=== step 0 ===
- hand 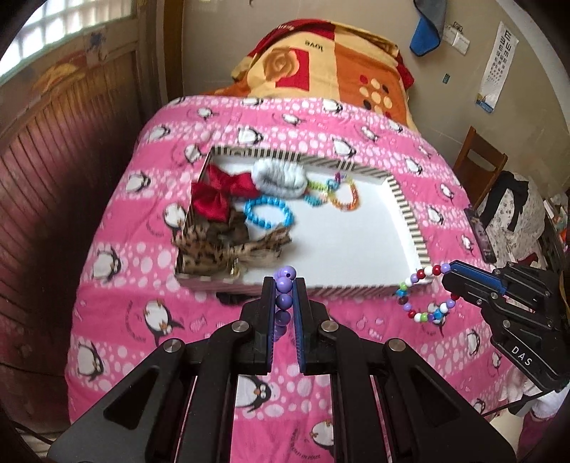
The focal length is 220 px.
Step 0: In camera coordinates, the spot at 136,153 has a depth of thirty-three centimetres.
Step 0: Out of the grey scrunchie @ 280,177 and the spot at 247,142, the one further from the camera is the spot at 247,142.
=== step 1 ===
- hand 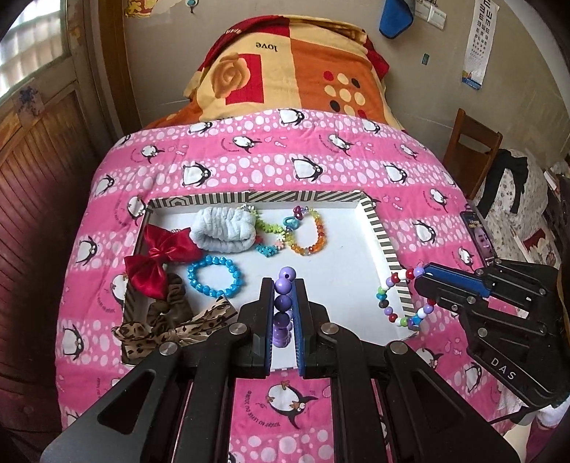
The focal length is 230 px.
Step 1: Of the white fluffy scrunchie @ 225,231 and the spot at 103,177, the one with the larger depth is the spot at 103,177.
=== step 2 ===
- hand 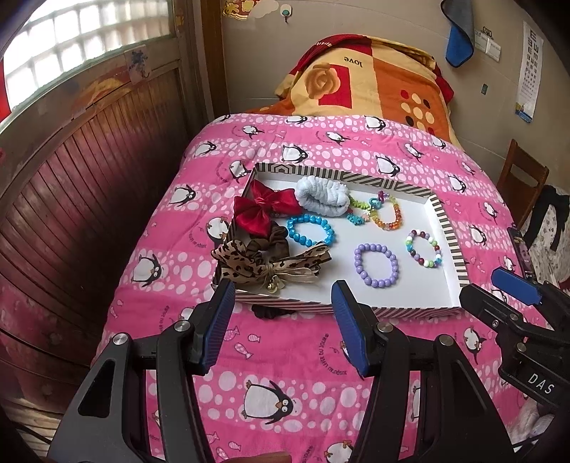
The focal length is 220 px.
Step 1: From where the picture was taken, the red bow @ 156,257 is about twenty-four centimetres away.
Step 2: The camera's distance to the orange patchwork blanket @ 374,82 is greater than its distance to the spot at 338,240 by seventeen centimetres.
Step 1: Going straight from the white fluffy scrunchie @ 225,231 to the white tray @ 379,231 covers twenty-one centimetres.
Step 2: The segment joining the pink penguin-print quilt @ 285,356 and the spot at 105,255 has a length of forty centimetres.
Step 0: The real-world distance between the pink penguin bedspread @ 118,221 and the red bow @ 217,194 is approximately sixteen centimetres.
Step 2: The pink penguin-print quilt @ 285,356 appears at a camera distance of twenty-one centimetres.
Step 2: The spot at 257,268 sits twenty-four centimetres from the camera.
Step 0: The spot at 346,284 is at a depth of twenty-seven centimetres.
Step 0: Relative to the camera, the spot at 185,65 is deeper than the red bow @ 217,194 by twenty-nine centimetres.
